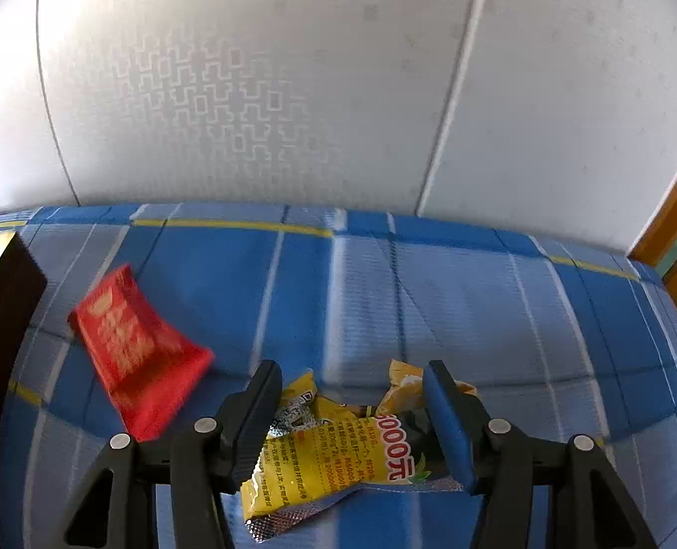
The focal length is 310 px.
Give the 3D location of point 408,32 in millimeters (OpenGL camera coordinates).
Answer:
(49, 180, -169)

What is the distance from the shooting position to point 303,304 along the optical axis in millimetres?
185

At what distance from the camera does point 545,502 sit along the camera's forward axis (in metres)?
0.103

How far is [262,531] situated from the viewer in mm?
89

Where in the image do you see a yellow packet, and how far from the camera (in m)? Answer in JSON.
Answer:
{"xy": [329, 459], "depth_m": 0.100}

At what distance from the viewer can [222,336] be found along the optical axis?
0.539 ft

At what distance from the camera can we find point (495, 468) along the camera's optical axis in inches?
2.30

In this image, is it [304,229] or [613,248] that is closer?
[304,229]

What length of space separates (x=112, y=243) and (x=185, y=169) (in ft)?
0.323

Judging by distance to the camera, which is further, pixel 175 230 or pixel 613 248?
pixel 613 248

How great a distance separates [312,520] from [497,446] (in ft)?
0.307

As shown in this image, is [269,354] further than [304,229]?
No

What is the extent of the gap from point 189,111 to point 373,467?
0.916 ft

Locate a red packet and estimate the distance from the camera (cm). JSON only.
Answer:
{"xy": [135, 350], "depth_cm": 13.7}

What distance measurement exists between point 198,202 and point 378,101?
175 mm

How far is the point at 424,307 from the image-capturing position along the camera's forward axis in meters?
0.190

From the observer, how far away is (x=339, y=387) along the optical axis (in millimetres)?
151

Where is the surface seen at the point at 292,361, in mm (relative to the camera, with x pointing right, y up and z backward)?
(-25, -47, -159)

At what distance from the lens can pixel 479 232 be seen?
0.247 meters
